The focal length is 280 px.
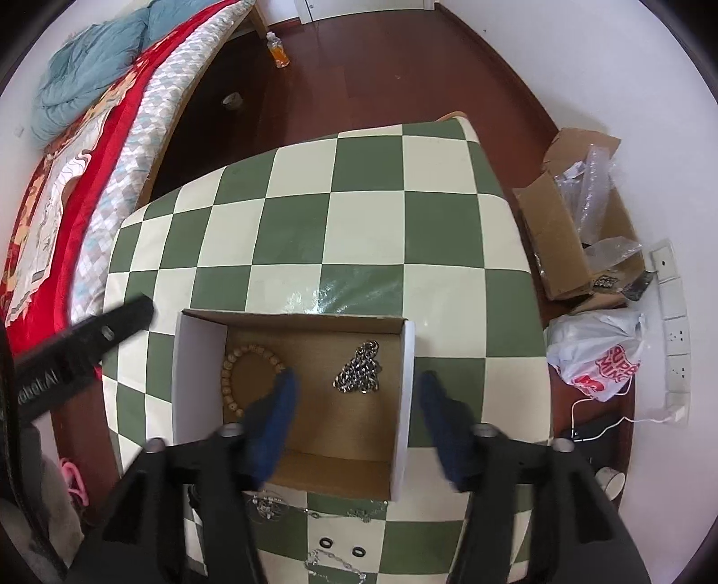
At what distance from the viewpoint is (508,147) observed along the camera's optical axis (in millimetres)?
751

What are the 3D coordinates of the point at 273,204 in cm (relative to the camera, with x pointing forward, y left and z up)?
(28.3, 9.3, 11.1)

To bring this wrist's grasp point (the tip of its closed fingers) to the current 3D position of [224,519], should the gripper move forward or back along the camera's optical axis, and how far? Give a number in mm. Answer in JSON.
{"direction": "back", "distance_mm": 84}

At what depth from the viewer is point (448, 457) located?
7.8cm

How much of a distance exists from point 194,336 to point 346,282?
0.146m

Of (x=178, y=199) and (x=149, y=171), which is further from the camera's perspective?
(x=149, y=171)

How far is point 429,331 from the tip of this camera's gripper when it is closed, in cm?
12.3

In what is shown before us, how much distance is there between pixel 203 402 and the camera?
215mm

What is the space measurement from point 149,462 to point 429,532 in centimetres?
25.8

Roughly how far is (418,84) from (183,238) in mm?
1108

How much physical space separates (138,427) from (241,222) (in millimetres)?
306

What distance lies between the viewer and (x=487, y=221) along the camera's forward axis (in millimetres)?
245

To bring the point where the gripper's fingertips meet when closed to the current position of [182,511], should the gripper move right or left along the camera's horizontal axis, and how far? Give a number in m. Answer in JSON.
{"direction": "left", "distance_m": 0.056}

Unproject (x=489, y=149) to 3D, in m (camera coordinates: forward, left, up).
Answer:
(0.758, -0.451, 0.532)

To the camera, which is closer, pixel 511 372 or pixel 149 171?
pixel 511 372

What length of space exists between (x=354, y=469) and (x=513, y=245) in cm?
25.1

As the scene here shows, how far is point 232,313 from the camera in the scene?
188 mm

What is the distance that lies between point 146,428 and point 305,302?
27.9 centimetres

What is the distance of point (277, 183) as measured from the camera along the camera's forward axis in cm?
28.8

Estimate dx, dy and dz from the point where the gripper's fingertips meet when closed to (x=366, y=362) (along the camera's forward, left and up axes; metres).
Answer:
(0.102, -0.007, -0.012)

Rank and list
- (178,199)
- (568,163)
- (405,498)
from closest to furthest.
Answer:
(405,498), (178,199), (568,163)

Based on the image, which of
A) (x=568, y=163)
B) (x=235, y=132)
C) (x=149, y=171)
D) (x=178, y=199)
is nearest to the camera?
(x=178, y=199)

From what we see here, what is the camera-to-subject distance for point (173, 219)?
30.7cm

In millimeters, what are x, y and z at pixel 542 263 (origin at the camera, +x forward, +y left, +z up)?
(567, -457, 103)

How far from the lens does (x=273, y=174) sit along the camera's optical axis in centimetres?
29.2

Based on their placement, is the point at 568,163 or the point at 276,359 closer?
the point at 276,359

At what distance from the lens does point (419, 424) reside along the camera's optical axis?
0.220 meters
